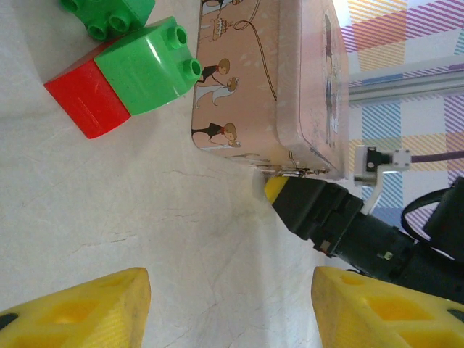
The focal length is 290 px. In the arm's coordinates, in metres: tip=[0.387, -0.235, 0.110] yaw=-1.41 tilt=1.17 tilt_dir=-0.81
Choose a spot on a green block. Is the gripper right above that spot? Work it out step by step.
Green block: at (148, 67)
Going straight down, the gripper lands at: (62, 259)
Offset right in the image ≈ 0.009 m
Offset up in the image ≈ 0.088 m
Image right, in the arm's axes = (cos(yaw), sin(yaw)) = (cos(-1.41), sin(-1.41)) = (0.160, -0.987)
Image up, in the arm's axes = (-sin(yaw), cos(yaw)) = (0.987, 0.160)
Move = offset right × image right + offset up × image up = 0.009 × (0.160, -0.987) + 0.088 × (0.987, 0.160) = (0.088, 0.005) m
Target = tip + move = (0.387, -0.235) + (0.088, 0.005) = (0.475, -0.230) m
Length of the move = √(0.088² + 0.005²) = 0.088 m
Lined up (within 0.02 m)? 0.088 ≥ 0.02, so no
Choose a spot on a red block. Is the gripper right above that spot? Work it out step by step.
Red block: at (81, 88)
Going straight down, the gripper lands at: (62, 259)
Offset right in the image ≈ -0.004 m
Offset up in the image ≈ 0.079 m
Image right, in the arm's axes = (cos(yaw), sin(yaw)) = (cos(-1.41), sin(-1.41)) = (0.160, -0.987)
Image up, in the arm's axes = (-sin(yaw), cos(yaw)) = (0.987, 0.160)
Move = offset right × image right + offset up × image up = -0.004 × (0.160, -0.987) + 0.079 × (0.987, 0.160) = (0.077, 0.017) m
Target = tip + move = (0.387, -0.235) + (0.077, 0.017) = (0.464, -0.218) m
Length of the move = √(0.077² + 0.017²) = 0.079 m
Lined up (within 0.02 m)? 0.079 ≥ 0.02, so no
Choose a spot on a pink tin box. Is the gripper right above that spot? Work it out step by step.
Pink tin box: at (271, 101)
Going straight down, the gripper lands at: (62, 259)
Offset right in the image ≈ 0.091 m
Offset up in the image ≈ 0.093 m
Image right, in the arm's axes = (cos(yaw), sin(yaw)) = (cos(-1.41), sin(-1.41)) = (0.160, -0.987)
Image up, in the arm's axes = (-sin(yaw), cos(yaw)) = (0.987, 0.160)
Move = offset right × image right + offset up × image up = 0.091 × (0.160, -0.987) + 0.093 × (0.987, 0.160) = (0.106, -0.075) m
Target = tip + move = (0.387, -0.235) + (0.106, -0.075) = (0.493, -0.310) m
Length of the move = √(0.106² + (-0.075)²) = 0.130 m
Lined up (within 0.02 m)? 0.130 ≥ 0.02, so no
